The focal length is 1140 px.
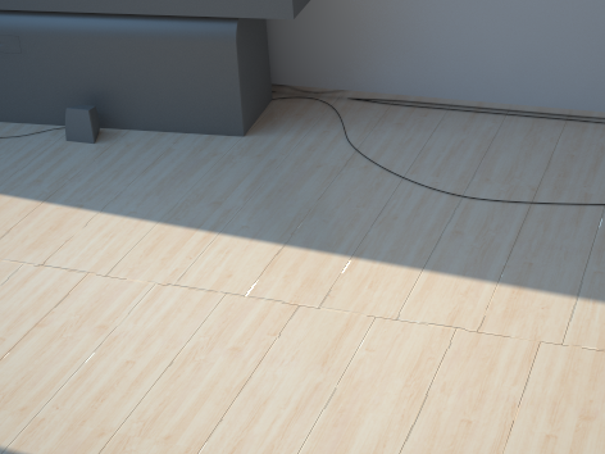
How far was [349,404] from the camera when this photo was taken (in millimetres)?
3079

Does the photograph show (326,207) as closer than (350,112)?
Yes

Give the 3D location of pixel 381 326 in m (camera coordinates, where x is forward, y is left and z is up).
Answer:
(3.40, -0.24, -0.30)

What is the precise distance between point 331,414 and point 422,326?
48cm

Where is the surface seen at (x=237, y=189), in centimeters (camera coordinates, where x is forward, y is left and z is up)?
(426, 24, 14)

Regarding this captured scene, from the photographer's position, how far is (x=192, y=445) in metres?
2.98

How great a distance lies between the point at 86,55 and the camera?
471cm

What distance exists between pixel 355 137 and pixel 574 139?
2.86 ft

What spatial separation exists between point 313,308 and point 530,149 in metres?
1.35

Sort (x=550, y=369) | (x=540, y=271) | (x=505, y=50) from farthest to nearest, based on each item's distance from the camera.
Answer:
(x=505, y=50) → (x=540, y=271) → (x=550, y=369)

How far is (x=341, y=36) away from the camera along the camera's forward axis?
190 inches

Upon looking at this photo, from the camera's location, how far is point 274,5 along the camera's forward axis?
4.40 m

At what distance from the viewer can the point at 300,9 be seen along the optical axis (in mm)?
4488

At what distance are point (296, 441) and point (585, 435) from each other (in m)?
0.74

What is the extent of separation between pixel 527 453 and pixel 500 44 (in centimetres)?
218

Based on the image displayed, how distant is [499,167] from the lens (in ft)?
14.0

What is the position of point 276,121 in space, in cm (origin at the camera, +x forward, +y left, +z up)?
(480, 11, 45)

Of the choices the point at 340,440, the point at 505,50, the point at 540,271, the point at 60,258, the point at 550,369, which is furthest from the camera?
the point at 505,50

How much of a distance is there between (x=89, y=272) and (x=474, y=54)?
1863mm

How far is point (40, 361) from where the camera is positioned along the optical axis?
3.36 meters

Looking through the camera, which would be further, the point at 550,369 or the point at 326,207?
the point at 326,207

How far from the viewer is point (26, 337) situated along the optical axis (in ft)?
11.4

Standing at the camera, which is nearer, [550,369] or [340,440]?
[340,440]
